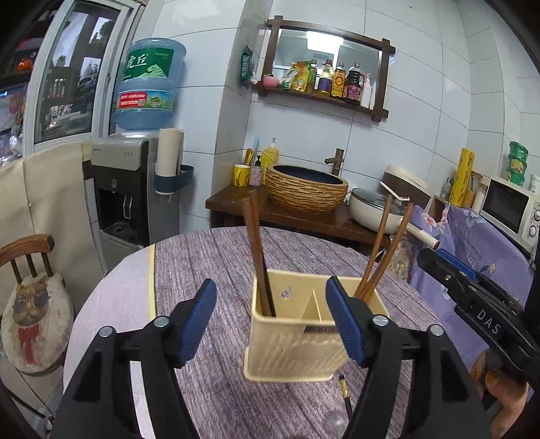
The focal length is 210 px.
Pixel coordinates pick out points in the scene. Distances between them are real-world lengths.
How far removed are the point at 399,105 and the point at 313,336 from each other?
1.30 metres

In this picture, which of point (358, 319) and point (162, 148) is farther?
point (162, 148)

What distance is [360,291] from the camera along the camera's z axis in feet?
0.74

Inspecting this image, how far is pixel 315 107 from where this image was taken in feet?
3.26

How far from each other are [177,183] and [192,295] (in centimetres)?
47.9

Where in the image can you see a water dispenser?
(135, 182)

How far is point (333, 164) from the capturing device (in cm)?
111.0

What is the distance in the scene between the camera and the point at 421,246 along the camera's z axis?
672 millimetres

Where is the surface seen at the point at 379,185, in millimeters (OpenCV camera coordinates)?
(650, -245, 1104)

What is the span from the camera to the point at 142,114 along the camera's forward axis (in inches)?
22.05

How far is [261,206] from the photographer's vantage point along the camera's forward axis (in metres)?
0.83

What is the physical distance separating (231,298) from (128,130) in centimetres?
72.7

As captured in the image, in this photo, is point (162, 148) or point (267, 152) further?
point (267, 152)

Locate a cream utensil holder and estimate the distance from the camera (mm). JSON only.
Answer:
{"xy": [297, 341], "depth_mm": 177}

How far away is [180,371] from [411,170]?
139.1cm

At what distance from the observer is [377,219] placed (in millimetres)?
732

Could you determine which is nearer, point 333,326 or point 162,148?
point 333,326

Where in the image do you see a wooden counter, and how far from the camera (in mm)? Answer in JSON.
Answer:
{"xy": [304, 216], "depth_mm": 809}

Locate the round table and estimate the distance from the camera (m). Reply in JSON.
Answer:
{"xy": [209, 270], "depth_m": 0.427}

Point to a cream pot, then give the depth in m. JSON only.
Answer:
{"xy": [375, 209], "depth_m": 0.723}

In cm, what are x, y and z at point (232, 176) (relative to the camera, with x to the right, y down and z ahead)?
(-20.3, -27.1, 107.3)

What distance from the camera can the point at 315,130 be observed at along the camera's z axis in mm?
1049

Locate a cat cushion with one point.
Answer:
[34, 317]
